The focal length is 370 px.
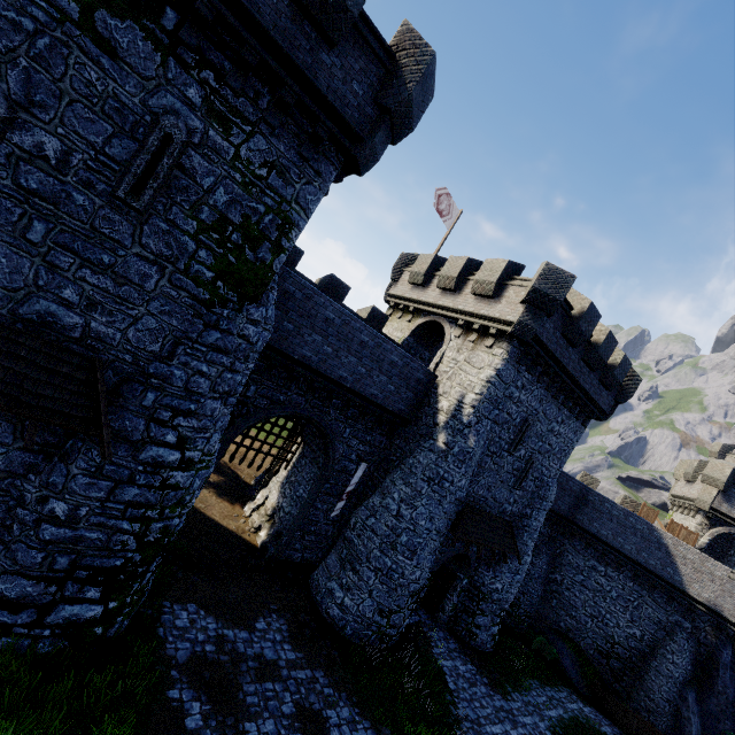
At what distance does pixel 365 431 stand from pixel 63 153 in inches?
536

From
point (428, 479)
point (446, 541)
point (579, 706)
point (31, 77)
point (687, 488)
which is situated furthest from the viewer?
point (687, 488)

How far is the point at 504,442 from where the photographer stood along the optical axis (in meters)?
17.4

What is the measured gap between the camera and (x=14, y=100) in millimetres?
6523

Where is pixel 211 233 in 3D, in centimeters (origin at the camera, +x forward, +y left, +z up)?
(870, 368, 317)

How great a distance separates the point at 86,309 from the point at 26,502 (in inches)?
178

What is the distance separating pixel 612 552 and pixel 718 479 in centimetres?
989

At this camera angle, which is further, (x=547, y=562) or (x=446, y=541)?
(x=547, y=562)

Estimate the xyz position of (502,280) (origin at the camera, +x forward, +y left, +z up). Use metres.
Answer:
(16.73, -6.14, 3.95)

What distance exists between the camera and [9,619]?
26.4ft

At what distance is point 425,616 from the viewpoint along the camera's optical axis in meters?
19.1

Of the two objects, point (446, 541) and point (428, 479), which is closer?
point (428, 479)

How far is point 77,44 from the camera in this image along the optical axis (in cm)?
671

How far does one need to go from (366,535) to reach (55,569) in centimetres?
1044

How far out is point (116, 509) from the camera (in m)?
8.72

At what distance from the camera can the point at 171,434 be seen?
29.6 ft

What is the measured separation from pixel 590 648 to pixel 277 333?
28.1 meters

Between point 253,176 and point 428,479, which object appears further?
point 428,479

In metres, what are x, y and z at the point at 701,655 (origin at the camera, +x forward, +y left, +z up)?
(21.80, -19.79, -17.06)

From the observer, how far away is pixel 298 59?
26.6 ft

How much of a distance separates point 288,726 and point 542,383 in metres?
15.5

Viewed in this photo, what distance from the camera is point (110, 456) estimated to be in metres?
7.86

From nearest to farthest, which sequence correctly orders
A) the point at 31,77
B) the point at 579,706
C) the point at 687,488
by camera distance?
the point at 31,77 → the point at 579,706 → the point at 687,488
